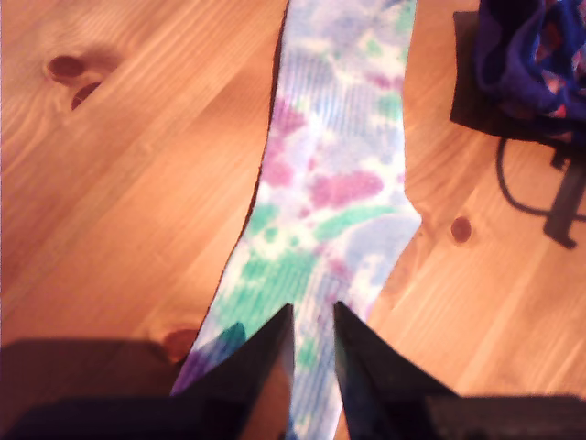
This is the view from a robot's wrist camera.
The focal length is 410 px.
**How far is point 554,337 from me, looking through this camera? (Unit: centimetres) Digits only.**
22.2

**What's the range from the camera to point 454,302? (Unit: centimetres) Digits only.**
21.7

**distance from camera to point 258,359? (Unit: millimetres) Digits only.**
94

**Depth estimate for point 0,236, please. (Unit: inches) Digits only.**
7.4

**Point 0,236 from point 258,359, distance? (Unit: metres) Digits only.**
0.160

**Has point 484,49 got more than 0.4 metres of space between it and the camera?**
no

